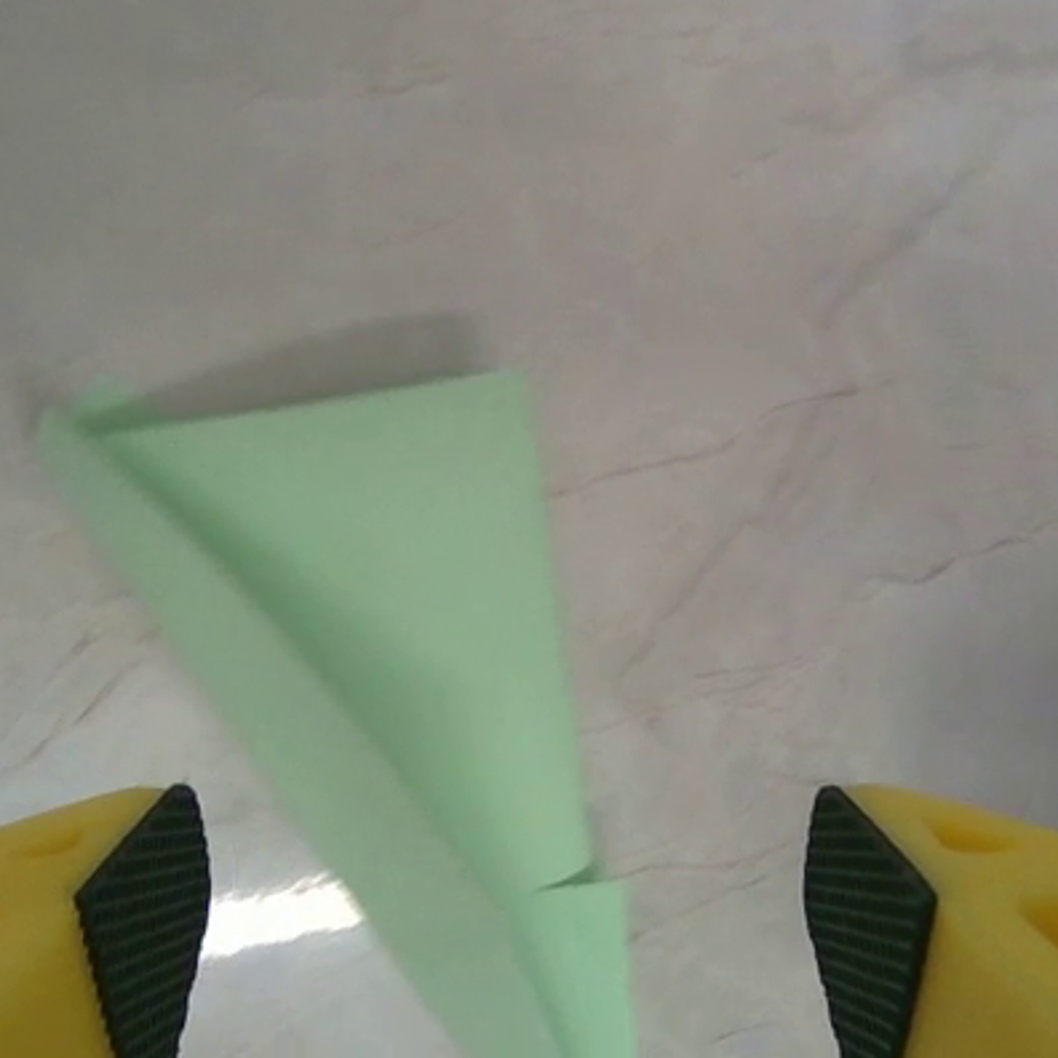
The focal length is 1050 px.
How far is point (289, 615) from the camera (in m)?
0.189
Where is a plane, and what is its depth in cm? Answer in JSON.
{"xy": [375, 599], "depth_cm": 19.6}
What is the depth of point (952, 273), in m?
0.258
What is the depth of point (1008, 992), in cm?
6.0
